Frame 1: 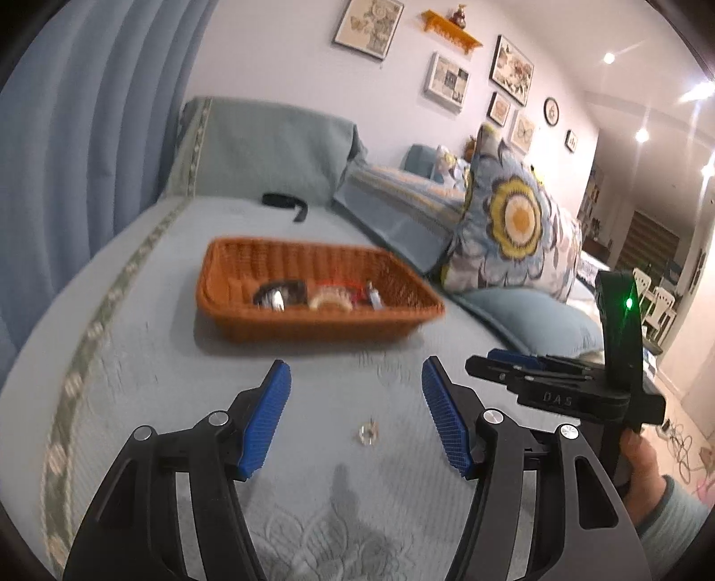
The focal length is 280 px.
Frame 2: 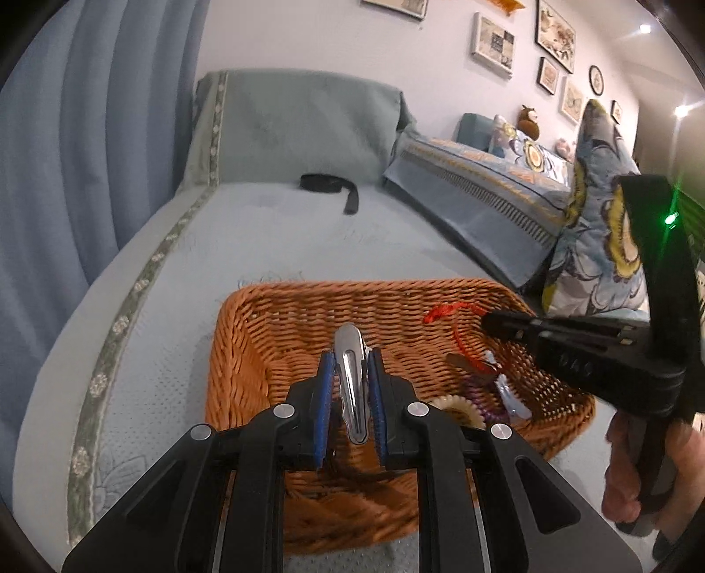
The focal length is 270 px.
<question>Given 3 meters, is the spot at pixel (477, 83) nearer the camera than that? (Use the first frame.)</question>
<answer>Yes</answer>
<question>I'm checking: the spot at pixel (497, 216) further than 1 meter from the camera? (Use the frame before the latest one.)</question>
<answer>No</answer>
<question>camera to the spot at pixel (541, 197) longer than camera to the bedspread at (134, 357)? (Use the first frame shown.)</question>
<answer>Yes</answer>
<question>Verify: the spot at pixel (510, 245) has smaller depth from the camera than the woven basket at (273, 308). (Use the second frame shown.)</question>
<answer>No</answer>
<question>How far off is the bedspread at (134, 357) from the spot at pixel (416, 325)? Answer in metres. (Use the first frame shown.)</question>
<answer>0.326</answer>
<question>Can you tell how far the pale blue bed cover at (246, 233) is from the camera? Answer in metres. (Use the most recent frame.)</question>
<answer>0.457</answer>
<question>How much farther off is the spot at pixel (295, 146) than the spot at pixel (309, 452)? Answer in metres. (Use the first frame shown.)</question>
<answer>0.843</answer>
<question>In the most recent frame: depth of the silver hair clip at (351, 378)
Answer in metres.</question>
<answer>0.124</answer>
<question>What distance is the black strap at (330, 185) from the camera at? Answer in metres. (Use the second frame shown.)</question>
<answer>0.815</answer>
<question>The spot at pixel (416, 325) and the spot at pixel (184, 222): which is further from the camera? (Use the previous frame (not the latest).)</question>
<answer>spot at pixel (184, 222)</answer>
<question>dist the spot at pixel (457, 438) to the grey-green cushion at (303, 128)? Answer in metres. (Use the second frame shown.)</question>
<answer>0.990</answer>
